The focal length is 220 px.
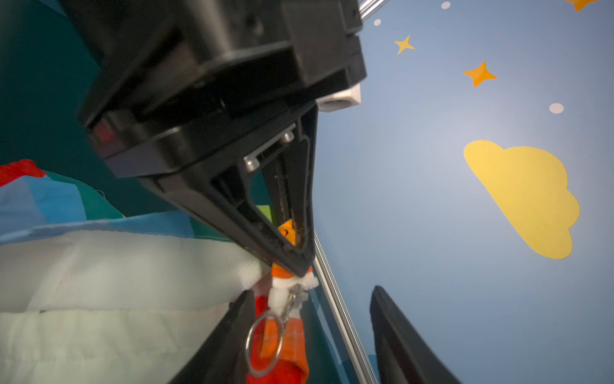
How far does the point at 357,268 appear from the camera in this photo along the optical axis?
559 millimetres

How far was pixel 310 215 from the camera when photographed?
0.368 feet

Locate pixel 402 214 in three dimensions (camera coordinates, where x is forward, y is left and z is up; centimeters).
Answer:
(53.6, -23.4, -8.9)

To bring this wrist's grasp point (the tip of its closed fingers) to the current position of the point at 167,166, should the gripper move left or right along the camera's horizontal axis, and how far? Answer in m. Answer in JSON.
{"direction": "left", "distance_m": 0.035}

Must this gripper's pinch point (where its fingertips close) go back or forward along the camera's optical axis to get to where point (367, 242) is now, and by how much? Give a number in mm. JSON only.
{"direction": "forward", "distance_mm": 466}

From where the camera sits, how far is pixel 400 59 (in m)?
0.620

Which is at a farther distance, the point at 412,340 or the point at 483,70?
the point at 483,70

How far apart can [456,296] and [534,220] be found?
0.673 ft

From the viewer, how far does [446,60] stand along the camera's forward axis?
563mm

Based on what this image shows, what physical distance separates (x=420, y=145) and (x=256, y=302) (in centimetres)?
55.4

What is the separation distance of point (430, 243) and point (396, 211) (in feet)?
0.322

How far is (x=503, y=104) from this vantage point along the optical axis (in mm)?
486

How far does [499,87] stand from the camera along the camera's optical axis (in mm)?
496

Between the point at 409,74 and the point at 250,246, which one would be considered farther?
the point at 409,74

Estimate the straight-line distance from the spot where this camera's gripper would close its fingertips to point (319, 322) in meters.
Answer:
0.552

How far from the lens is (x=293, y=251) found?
0.101 meters

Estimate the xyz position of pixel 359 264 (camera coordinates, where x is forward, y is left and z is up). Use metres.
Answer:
(0.558, -0.133, -0.214)

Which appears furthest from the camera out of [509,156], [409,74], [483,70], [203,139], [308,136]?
[409,74]

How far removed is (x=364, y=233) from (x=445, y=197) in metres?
0.206

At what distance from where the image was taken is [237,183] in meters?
0.068

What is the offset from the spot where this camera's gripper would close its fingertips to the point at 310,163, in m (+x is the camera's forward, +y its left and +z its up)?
(0.010, -0.002, 0.056)

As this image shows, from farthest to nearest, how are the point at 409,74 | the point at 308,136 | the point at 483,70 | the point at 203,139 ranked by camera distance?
the point at 409,74, the point at 483,70, the point at 308,136, the point at 203,139

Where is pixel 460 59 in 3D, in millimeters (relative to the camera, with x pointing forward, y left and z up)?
(548, -389, 278)

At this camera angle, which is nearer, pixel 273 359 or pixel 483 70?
pixel 273 359

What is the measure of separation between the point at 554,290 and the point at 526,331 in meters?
0.086

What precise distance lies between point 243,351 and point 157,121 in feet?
0.269

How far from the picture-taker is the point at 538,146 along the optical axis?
44.3 cm
